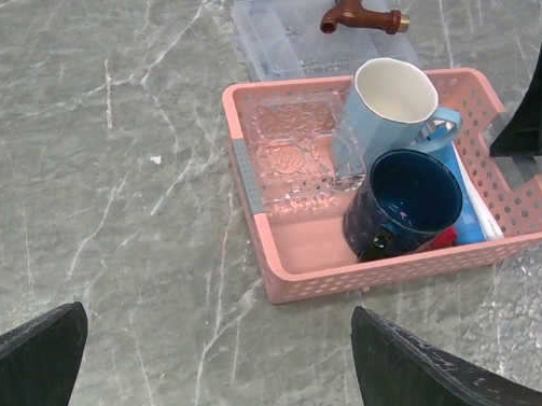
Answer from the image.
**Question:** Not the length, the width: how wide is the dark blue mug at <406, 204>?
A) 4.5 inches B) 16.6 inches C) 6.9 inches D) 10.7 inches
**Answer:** A

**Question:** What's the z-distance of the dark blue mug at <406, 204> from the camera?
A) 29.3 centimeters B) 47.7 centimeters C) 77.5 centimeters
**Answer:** B

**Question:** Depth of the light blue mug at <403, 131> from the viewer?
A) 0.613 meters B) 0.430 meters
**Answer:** B

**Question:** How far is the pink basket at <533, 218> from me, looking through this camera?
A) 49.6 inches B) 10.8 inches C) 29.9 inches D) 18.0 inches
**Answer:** D

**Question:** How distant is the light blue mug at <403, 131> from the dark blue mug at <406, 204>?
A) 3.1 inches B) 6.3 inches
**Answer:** A

